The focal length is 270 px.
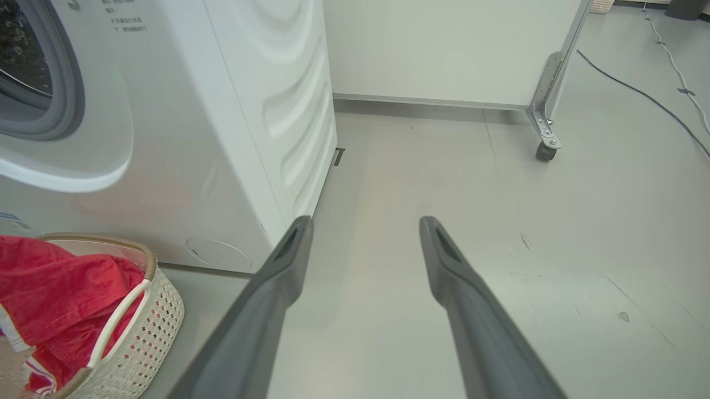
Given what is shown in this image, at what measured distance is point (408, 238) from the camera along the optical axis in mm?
577

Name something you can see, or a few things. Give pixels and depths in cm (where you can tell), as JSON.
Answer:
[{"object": "white washing machine", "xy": [221, 111], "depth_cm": 26.3}, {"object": "dark cable", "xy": [651, 98]}, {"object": "cream basket", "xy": [148, 287], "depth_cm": 35.7}, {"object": "red clothes", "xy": [44, 277]}, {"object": "caster", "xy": [547, 150], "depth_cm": 70.7}]

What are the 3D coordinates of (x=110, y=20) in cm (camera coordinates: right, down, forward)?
(-18.6, -13.6, 19.4)

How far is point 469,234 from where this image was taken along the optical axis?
22.84 inches

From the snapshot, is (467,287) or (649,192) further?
(649,192)

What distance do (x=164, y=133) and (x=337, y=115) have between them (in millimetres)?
709

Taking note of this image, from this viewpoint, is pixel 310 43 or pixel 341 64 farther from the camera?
pixel 341 64

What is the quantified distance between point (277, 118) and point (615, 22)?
2.397 metres

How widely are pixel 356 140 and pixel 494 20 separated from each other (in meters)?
0.461

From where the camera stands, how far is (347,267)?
0.529 meters

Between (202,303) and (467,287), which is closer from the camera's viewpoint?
(467,287)

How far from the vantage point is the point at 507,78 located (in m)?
0.755

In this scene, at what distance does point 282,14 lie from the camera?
0.360 meters

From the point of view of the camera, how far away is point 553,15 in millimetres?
621

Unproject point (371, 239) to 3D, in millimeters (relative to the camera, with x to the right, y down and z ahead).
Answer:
(34, 85, 576)

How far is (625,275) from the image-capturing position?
1.630ft

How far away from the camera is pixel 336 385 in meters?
0.393

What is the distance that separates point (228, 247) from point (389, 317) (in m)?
0.287
